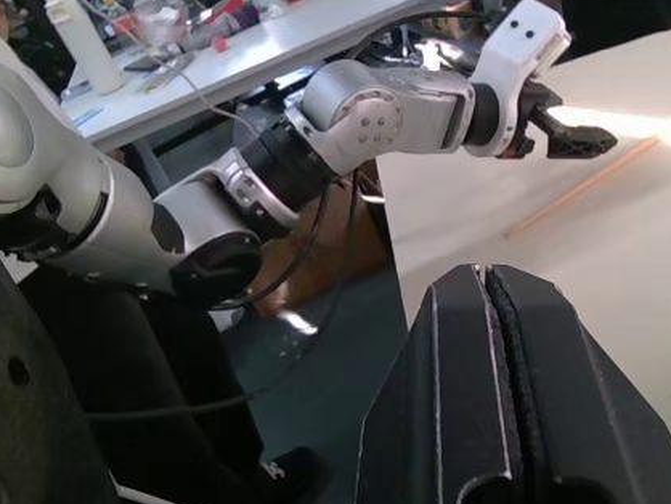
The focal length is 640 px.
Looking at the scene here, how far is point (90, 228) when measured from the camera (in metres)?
0.348

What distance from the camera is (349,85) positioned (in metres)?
0.410

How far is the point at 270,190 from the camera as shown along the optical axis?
42.8 cm

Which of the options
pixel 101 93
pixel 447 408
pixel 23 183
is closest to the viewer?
pixel 447 408

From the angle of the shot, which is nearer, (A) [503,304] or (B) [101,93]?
(A) [503,304]

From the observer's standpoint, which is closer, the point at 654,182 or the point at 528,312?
the point at 528,312

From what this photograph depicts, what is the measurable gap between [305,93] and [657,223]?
276 millimetres

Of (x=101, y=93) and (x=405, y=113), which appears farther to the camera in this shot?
(x=101, y=93)

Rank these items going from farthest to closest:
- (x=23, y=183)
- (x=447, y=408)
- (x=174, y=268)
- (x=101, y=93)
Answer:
(x=101, y=93), (x=174, y=268), (x=23, y=183), (x=447, y=408)

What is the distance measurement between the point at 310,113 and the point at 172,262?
0.131 m

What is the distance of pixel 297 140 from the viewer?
0.422 metres

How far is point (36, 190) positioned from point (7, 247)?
0.041 meters

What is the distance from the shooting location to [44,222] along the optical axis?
0.327 m

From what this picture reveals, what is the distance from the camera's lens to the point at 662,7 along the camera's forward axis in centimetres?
93.4

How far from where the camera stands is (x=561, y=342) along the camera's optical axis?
0.071 meters

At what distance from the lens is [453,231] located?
0.539 m

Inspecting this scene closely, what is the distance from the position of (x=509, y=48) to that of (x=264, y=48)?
85.5 cm

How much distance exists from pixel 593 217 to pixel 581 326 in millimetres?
450

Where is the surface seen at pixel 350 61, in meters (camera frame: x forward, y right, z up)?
(0.432, 0.011, 0.131)

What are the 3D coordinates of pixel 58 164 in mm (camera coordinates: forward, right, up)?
(325, -137, 44)

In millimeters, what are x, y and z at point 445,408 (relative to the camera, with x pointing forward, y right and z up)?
(64, 11, -16)

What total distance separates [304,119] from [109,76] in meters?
1.053

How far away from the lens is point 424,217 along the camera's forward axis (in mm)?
575
